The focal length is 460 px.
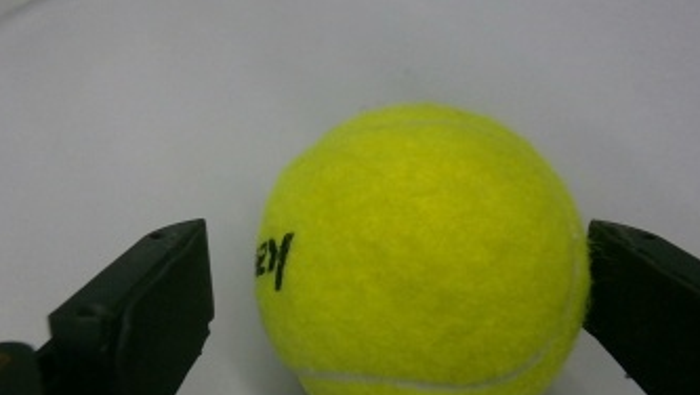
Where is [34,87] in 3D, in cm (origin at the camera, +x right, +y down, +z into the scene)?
(-10.9, -3.8, 16.0)

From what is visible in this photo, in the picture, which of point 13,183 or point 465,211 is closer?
point 465,211

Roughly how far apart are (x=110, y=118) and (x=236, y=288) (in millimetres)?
75

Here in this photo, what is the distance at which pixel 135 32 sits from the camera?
0.550ft

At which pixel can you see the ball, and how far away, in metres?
[421,269], 0.065 metres

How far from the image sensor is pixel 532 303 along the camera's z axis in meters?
0.07

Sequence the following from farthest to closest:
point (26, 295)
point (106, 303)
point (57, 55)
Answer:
point (57, 55)
point (26, 295)
point (106, 303)

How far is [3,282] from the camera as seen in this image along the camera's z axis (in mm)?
132

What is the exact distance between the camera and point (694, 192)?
0.13 metres

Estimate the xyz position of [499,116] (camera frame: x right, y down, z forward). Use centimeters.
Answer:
(4.8, -2.6, 14.7)

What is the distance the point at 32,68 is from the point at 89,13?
0.03 m

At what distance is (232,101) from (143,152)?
33 mm

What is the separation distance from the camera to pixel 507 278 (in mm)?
66

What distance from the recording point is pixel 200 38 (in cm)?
16.5

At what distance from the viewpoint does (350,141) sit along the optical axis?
3.04 inches

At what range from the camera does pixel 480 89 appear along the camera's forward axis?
152 millimetres

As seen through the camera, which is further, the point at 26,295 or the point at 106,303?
the point at 26,295

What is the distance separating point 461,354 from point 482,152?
3.1 cm
